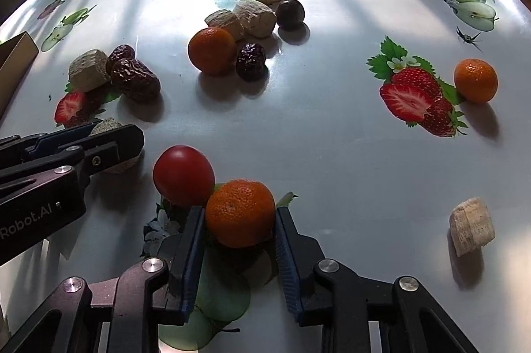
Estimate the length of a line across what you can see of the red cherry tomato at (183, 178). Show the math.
True size ≈ 2.8 cm
Endpoints: (168, 200), (201, 154)
Apparent size = sqrt((201 - 168)^2 + (200 - 154)^2) = 57 px
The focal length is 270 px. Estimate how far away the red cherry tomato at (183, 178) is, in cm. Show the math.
Distance = focal length * true size / apparent size = 270 * 2.8 / 57 = 13.3 cm
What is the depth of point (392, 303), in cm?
6.2
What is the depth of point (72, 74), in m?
0.19
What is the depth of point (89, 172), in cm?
11.4
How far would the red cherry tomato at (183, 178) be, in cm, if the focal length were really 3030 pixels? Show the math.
Distance = focal length * true size / apparent size = 3030 * 2.8 / 57 = 148.8 cm
